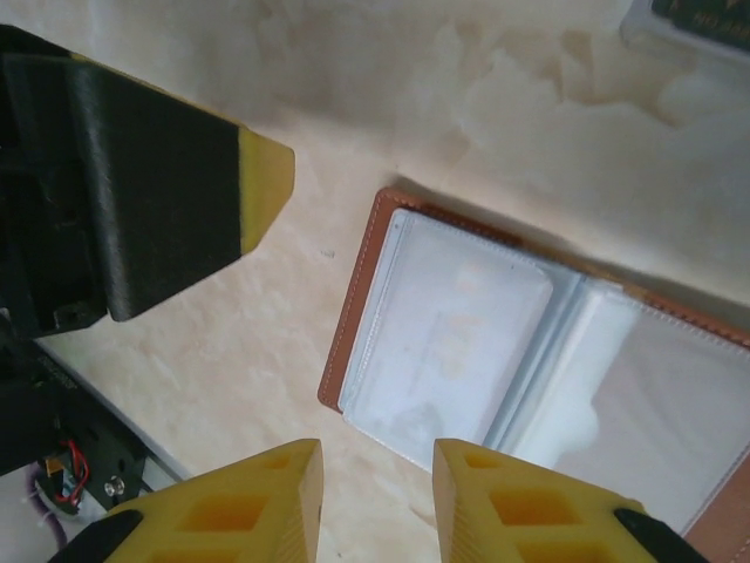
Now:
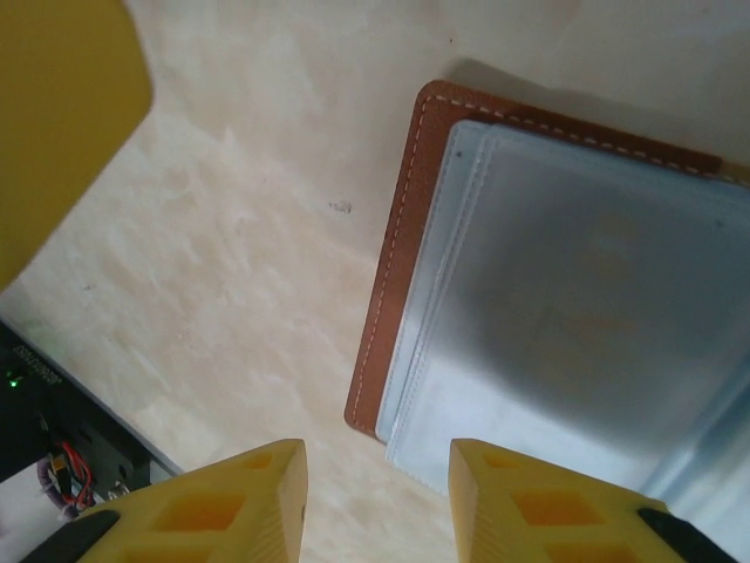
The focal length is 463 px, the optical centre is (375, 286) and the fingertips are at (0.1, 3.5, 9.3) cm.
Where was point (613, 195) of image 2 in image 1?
[469, 252]
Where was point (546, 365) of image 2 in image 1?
[439, 347]
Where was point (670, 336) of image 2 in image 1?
[498, 327]
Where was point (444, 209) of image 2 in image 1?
[387, 257]
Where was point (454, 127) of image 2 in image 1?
[394, 212]
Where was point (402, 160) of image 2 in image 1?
[366, 227]
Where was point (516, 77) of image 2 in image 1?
[428, 189]
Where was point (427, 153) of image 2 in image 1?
[379, 224]
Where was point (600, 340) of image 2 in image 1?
[466, 331]
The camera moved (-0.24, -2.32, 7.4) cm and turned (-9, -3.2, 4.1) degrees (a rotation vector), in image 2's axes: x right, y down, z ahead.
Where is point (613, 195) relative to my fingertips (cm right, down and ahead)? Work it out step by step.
Match in image 1: (469, 252)
Lens distortion: small
With the camera's turn undone = (469, 252) rotated by (9, 3.2, -4.1) degrees = (494, 169)
Shift in x = 494 - 613 = -119 px
Pixels from centre = 494 - 375 = 119 px
Depth = (focal length * move right - pixels from centre * move ahead) / shift = (463 * (-0.24) - 119 * 7.4) / (-119) = (-111.12 - 880.6) / (-119) = -991.72 / (-119) = 8.3 cm
Right of the camera = (x - centre x) * depth / focal length = (613 - 375) * 8.3 / 463 = 4.3 cm
Down from the camera = (y - centre y) * depth / focal length = (195 - 286) * 8.3 / 463 = -1.6 cm
From the fingertips = (right, down, depth) - fingertips = (4.3, -1.6, 8.3) - (0.1, 3.5, 9.3) = (4.2, -5.1, -1.0) cm
Between the fingers? no
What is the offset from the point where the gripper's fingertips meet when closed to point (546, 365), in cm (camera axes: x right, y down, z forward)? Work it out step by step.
Match in image 1: (439, 347)
Lens distortion: small
With the camera's turn undone = (439, 347) rotated by (9, 3.2, -4.1) degrees = (467, 269)
Shift in y = 269 - 365 = -96 px
Pixels from centre = 269 - 286 = -17 px
Depth = (focal length * move down - pixels from centre * move ahead) / shift = (463 * (-2.32) - (-17) * 7.4) / (-96) = (-1074.16 - (-125.8)) / (-96) = -948.36 / (-96) = 9.9 cm
Right of the camera = (x - centre x) * depth / focal length = (546 - 375) * 9.9 / 463 = 3.7 cm
Down from the camera = (y - centre y) * depth / focal length = (365 - 286) * 9.9 / 463 = 1.7 cm
From the fingertips = (right, down, depth) - fingertips = (3.7, 1.7, 9.9) - (0.1, 3.5, 9.3) = (3.6, -1.8, 0.6) cm
Between the fingers? maybe
